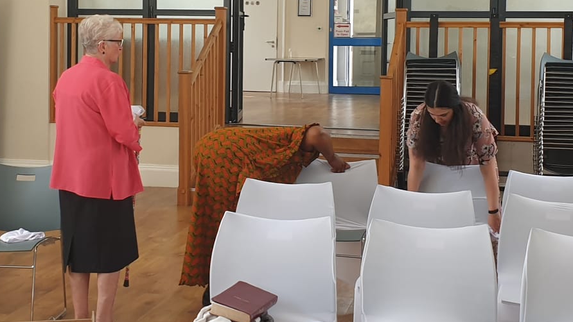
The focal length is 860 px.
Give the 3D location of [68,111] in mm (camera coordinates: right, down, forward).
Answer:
(-1024, -233, 3989)

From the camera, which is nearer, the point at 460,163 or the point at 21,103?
the point at 460,163

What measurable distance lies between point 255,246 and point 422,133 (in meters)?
1.60

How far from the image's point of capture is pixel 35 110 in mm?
9026

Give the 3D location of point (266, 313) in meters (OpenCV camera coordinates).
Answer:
(-0.08, 0.58, 3.33)

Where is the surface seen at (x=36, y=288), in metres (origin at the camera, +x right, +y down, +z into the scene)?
(-1.56, 0.80, 5.39)

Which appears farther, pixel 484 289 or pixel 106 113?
pixel 106 113

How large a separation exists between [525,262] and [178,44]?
640 cm

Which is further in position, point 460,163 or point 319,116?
point 319,116

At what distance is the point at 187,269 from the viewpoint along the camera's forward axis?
15.5 ft

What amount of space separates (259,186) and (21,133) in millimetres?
5472

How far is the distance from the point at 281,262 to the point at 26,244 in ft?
5.23

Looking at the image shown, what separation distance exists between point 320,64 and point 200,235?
33.7 ft

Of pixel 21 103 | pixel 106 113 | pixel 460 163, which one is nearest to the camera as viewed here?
pixel 106 113

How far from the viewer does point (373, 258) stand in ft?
11.3

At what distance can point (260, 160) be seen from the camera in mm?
4663

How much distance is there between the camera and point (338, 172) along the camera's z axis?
16.2 ft

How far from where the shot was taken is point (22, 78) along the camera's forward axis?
9007 millimetres

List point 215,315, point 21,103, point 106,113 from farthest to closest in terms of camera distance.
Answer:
point 21,103 > point 106,113 > point 215,315

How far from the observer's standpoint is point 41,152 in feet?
29.7

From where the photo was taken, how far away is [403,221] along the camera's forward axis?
13.6ft

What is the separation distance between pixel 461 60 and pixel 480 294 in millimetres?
5465

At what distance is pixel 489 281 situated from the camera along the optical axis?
3.35 m
